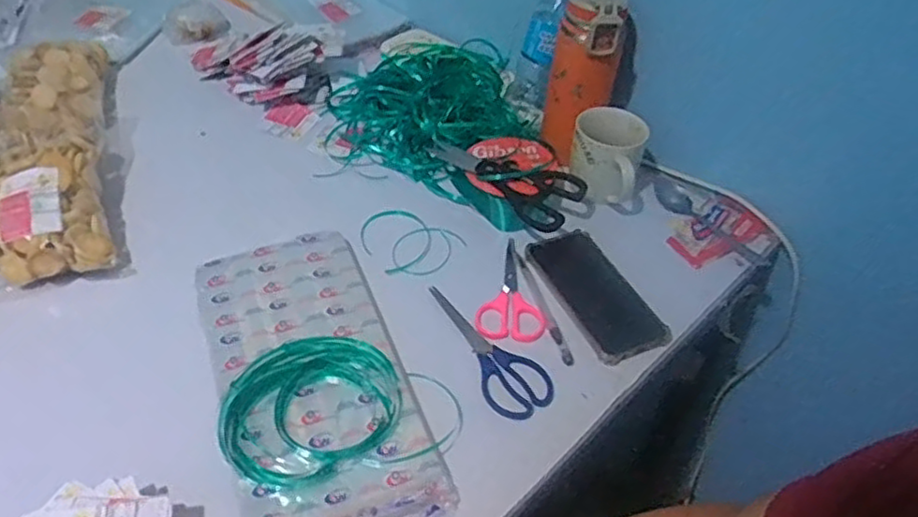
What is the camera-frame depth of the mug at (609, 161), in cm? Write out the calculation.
Edges: (609, 106), (609, 204)
Real size parallel to the image plane ≈ 11.5 cm
Size in pixels = 204 - 106 = 98 px
Focal length ≈ 670 px
Distance from the camera = focal length · real size / size in pixels = 670 · 11.5 / 98 = 78.6 cm
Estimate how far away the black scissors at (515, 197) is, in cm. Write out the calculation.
Edges: (429, 149), (565, 217)
Real size parallel to the image plane ≈ 17.5 cm
Size in pixels = √((565 - 429)² + (217 - 149)²) = 152 px
Distance from the camera = focal length · real size / size in pixels = 670 · 17.5 / 152 = 77.1 cm
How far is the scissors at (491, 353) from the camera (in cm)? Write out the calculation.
Edges: (429, 291), (553, 383)
Real size parallel to the image plane ≈ 15.1 cm
Size in pixels = √((553 - 429)² + (383 - 291)²) = 154 px
Distance from the camera = focal length · real size / size in pixels = 670 · 15.1 / 154 = 65.7 cm
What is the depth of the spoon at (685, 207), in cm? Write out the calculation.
Edges: (655, 182), (752, 264)
Real size parallel to the image plane ≈ 14.8 cm
Size in pixels = √((752 - 655)² + (264 - 182)²) = 127 px
Distance from the camera = focal length · real size / size in pixels = 670 · 14.8 / 127 = 78.1 cm
